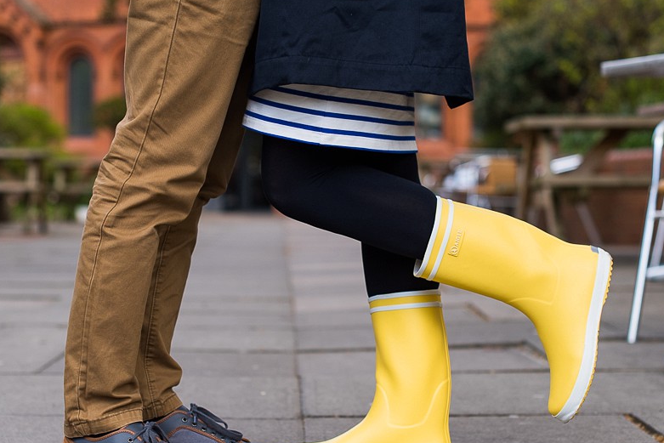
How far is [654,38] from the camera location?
40.8ft

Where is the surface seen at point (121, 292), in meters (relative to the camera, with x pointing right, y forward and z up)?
(-0.37, 1.65, -0.12)

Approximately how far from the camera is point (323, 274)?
625 cm

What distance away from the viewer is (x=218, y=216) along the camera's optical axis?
1875 centimetres

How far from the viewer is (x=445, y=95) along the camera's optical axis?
1.64m

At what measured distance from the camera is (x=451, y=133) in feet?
84.7

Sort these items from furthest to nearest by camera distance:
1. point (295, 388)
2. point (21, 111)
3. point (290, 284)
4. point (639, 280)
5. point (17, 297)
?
point (21, 111) > point (290, 284) > point (17, 297) > point (639, 280) > point (295, 388)

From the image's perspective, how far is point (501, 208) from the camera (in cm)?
996

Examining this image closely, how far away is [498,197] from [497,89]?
8.40m

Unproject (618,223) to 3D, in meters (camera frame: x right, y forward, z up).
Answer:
(2.32, 7.82, -0.01)

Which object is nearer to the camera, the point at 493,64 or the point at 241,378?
the point at 241,378

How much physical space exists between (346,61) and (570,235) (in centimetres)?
657

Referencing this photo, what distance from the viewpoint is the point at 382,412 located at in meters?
1.86

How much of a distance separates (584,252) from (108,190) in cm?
89

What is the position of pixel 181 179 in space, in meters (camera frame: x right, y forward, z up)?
(-0.26, 1.67, 0.07)

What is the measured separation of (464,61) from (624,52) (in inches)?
457

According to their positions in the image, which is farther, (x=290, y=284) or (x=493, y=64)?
(x=493, y=64)

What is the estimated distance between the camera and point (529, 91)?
16550 millimetres

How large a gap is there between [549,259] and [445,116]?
2457cm

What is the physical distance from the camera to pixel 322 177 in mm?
1753

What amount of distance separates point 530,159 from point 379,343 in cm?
442

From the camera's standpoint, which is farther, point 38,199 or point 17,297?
point 38,199

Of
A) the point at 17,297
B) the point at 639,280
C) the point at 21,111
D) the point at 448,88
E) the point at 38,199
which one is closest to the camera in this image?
the point at 448,88
